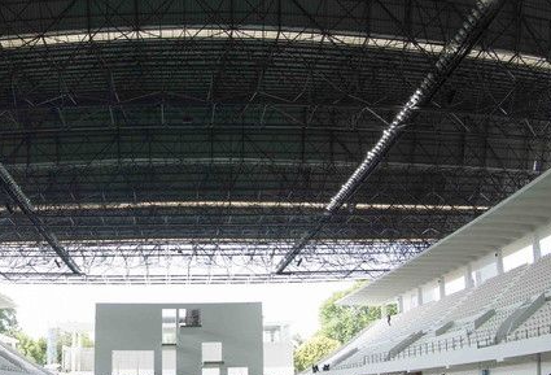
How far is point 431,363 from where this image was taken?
108 ft

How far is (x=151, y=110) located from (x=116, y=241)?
16036 millimetres

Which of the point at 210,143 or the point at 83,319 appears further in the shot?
the point at 83,319

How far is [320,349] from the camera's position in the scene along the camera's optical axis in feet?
266

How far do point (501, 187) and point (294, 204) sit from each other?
9737 mm

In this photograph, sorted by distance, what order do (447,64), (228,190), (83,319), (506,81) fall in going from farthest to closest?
1. (83,319)
2. (228,190)
3. (506,81)
4. (447,64)

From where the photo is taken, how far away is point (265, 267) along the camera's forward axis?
4914cm

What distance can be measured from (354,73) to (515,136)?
31.4 ft

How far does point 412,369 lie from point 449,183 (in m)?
9.34

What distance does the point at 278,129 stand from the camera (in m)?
27.5

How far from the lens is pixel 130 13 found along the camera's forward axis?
2034 centimetres

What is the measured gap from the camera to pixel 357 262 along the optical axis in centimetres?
4899

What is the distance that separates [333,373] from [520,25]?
1183 inches

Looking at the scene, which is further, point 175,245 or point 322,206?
point 175,245

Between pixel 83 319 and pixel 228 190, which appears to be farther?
pixel 83 319

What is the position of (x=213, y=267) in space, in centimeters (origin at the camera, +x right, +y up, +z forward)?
(-483, -616, 5205)

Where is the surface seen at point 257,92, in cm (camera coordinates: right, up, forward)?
(-68, 310, 2299)

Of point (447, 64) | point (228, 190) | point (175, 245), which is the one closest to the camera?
point (447, 64)

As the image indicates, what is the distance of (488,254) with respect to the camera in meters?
42.3

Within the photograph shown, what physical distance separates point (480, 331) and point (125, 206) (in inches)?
677

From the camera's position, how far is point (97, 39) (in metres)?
20.8

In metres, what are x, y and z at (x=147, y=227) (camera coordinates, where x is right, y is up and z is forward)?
(-7.31, -2.28, 38.18)

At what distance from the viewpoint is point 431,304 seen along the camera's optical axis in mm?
46756
